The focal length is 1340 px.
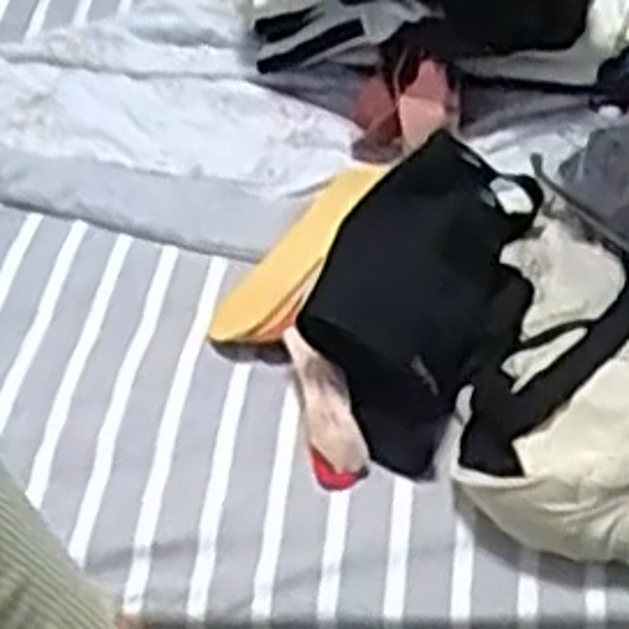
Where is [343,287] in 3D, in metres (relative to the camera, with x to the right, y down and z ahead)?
(0.021, -0.019, 0.957)

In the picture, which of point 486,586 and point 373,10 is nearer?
point 486,586

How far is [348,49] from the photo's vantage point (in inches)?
48.72

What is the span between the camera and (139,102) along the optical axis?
50.58 inches

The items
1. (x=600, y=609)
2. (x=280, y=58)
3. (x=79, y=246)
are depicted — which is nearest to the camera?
(x=600, y=609)

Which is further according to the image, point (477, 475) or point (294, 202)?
point (294, 202)

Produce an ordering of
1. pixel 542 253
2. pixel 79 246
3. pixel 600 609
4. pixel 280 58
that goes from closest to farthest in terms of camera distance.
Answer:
pixel 600 609 → pixel 542 253 → pixel 79 246 → pixel 280 58

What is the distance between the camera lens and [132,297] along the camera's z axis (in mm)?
1135

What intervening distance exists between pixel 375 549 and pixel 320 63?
52.9cm

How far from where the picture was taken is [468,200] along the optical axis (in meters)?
1.012

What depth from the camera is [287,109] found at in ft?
4.061

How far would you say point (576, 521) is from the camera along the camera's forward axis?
2.830 ft

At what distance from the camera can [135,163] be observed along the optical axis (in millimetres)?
1227

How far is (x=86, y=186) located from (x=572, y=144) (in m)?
0.431

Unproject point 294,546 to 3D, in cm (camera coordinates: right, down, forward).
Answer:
(-1.3, 16.0, 93.2)

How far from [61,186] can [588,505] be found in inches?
23.22

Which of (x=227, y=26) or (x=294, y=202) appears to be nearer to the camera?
(x=294, y=202)

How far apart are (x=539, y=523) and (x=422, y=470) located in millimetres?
104

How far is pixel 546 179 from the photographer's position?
1092 mm

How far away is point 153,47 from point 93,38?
72 mm

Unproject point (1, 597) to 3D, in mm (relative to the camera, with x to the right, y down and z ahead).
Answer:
(-70, 63, 308)

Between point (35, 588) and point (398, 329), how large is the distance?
0.660 metres

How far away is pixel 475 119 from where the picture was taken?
1217 mm
